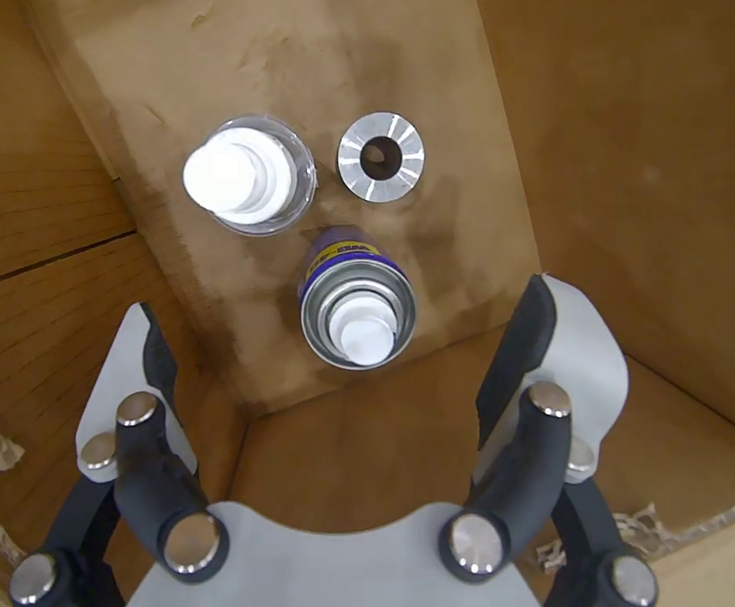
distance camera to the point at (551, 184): 19.3 centimeters.
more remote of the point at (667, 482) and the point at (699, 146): The point at (667, 482).
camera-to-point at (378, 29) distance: 18.3 centimeters.
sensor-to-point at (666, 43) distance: 10.3 centimeters.
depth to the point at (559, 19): 13.8 centimeters.
